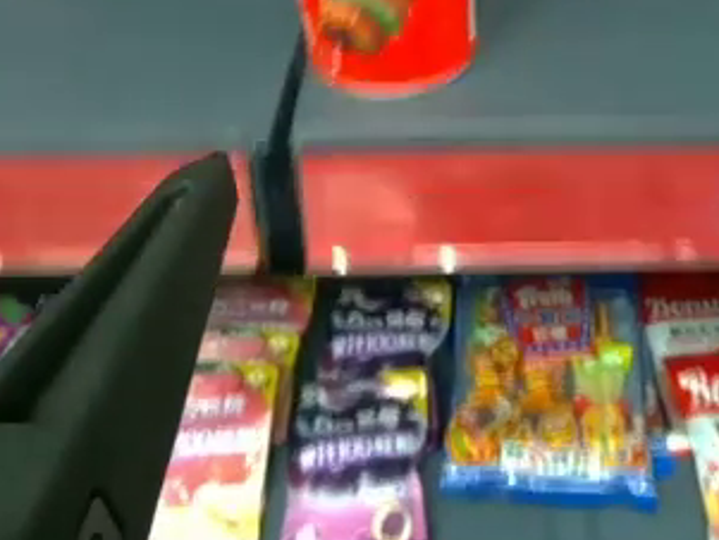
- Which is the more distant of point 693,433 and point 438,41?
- Point 693,433
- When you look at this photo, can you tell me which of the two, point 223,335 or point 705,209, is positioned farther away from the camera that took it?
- Point 223,335
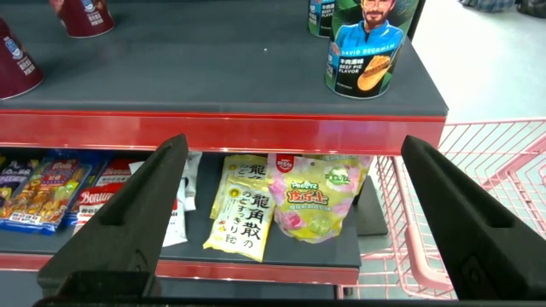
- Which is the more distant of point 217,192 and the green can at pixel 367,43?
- Point 217,192
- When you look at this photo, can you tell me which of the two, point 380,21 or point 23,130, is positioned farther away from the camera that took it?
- Point 23,130
